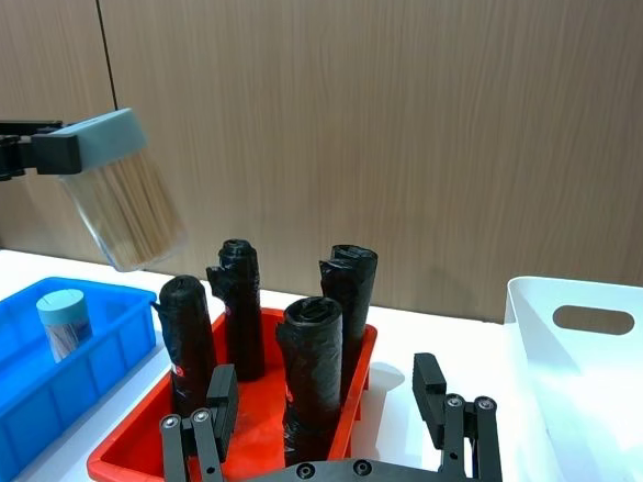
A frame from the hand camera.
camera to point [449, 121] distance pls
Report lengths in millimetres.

It's 520 millimetres away.

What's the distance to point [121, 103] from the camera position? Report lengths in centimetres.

Depth: 65.1 centimetres.

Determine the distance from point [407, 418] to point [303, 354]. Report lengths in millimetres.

roughly 190 millimetres

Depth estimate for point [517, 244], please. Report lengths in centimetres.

That's 54.9 centimetres.

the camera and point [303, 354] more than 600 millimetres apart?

nope

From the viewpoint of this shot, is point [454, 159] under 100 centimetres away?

yep

